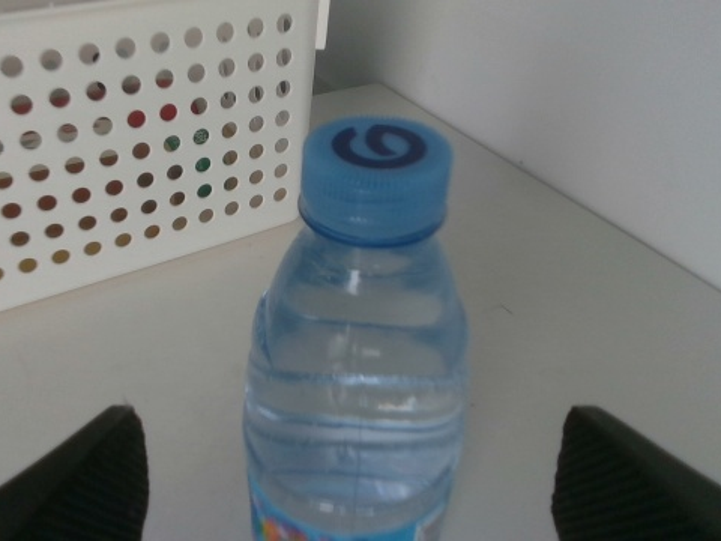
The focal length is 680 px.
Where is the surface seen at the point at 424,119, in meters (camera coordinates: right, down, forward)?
(0.051, -0.122, 0.554)

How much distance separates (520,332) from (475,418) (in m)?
0.066

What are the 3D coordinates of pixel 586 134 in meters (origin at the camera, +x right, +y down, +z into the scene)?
(0.136, -0.082, 0.420)

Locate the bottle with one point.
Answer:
[359, 346]

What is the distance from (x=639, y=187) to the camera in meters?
0.403

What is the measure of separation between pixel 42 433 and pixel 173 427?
5.6 cm

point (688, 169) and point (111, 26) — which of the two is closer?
point (111, 26)

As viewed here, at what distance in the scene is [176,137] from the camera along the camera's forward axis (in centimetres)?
34.4

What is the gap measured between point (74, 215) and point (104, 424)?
0.255 meters

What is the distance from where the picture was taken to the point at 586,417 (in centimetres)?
11.2

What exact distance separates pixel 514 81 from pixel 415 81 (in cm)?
10.7

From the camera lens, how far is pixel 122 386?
0.315 metres

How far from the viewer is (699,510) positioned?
0.276 ft

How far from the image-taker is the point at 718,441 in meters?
0.312

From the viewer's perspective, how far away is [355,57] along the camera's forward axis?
1.951ft

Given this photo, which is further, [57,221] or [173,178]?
[173,178]

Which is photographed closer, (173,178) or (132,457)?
(132,457)

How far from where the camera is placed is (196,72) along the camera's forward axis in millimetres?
328
